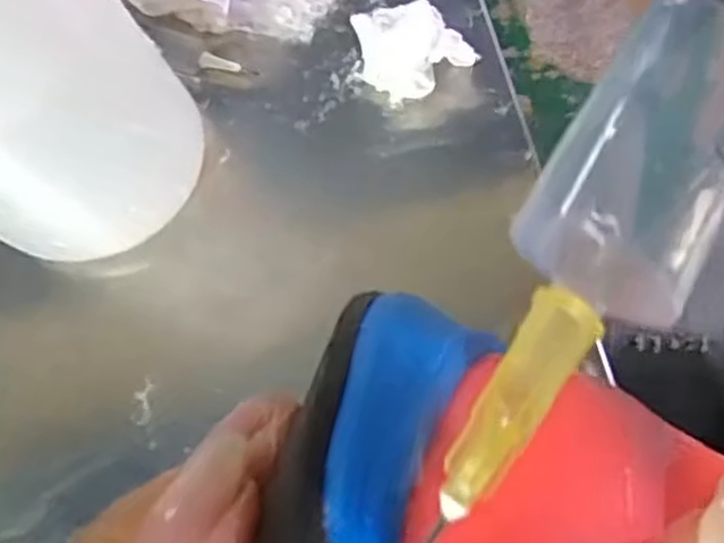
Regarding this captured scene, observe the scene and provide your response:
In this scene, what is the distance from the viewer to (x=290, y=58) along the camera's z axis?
0.385m

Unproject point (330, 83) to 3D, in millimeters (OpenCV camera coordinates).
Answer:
(-13, -91, 378)

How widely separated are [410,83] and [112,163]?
124 millimetres

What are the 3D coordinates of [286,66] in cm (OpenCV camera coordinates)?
(-3.4, -10.0, 38.4)

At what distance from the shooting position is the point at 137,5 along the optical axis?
37.7cm

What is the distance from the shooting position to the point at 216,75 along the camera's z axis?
0.390 m

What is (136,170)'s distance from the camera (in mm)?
334

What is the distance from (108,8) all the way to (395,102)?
12.4cm

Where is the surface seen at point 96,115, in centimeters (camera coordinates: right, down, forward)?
(-9.3, -6.0, 31.1)

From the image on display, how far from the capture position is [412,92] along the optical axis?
35.7cm

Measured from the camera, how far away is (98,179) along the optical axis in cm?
32.6

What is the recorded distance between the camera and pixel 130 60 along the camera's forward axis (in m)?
0.320

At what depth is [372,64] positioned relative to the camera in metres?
0.358

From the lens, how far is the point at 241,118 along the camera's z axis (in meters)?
0.380
